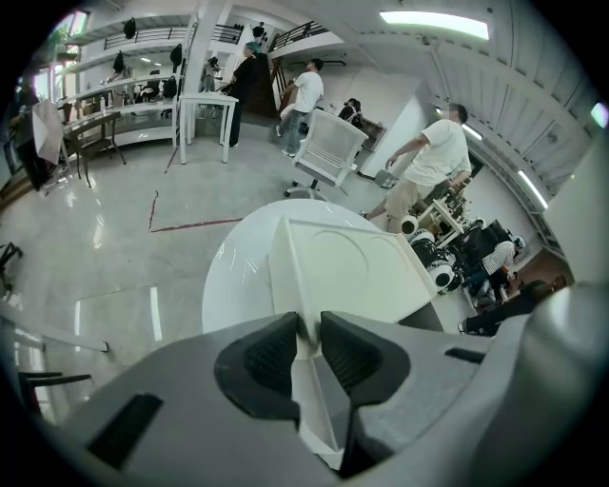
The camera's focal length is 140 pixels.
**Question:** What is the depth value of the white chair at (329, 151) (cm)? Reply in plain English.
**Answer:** Relative to the camera, the white chair at (329, 151) sits at a depth of 112.8 centimetres.

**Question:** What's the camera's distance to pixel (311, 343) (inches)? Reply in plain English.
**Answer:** The range from the camera to pixel (311, 343) is 3.8 inches.

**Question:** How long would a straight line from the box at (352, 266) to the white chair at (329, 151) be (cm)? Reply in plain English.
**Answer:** Measured point to point, the box at (352, 266) and the white chair at (329, 151) are 129.0 centimetres apart.

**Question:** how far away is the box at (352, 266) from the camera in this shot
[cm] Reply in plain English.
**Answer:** From the lens, the box at (352, 266) is about 14.2 centimetres away.

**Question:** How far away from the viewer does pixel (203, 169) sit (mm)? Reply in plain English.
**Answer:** Pixel (203, 169) is at a depth of 1359 millimetres.

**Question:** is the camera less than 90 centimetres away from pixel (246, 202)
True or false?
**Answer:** False

